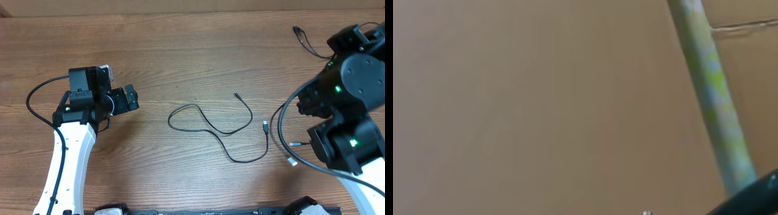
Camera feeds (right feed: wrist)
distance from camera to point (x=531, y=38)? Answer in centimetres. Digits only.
56.9
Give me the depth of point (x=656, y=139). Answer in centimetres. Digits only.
69.4
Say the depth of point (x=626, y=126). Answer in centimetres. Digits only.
66.1
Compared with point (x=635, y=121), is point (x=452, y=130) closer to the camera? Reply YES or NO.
YES.
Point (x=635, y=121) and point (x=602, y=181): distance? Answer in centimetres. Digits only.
10.1
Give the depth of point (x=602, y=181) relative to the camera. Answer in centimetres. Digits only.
64.1
